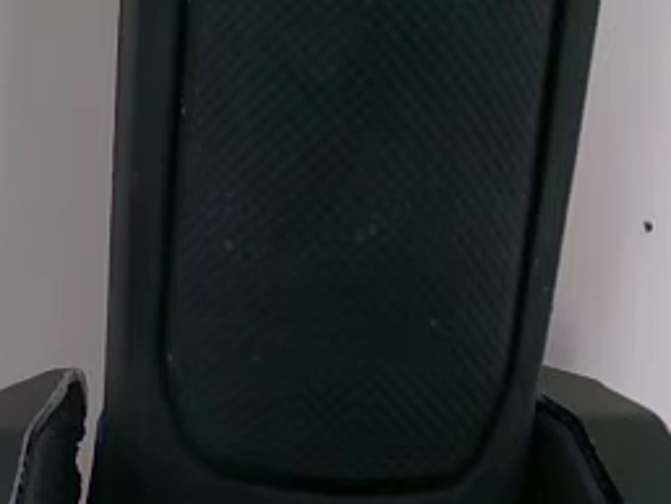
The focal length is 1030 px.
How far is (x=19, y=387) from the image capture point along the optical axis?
0.277 ft

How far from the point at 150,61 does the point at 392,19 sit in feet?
0.055

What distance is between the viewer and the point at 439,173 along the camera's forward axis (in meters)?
0.072

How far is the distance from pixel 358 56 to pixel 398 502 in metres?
0.031

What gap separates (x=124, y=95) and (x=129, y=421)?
24mm

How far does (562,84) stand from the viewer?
7.5 centimetres

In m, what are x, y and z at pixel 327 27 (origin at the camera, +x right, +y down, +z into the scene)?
(-0.001, -0.015, 0.069)

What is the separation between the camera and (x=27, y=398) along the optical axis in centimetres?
8.2

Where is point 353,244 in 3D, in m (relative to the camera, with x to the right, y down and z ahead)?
(0.001, 0.000, 0.071)

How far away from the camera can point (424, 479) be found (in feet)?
0.244

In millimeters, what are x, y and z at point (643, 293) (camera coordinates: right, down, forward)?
(32, 5, 112)

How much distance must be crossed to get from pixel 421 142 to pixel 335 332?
1.4cm

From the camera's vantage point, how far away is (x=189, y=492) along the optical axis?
0.074 metres

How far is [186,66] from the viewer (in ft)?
0.231

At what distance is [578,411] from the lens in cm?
8.2

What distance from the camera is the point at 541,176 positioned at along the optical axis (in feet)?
0.247
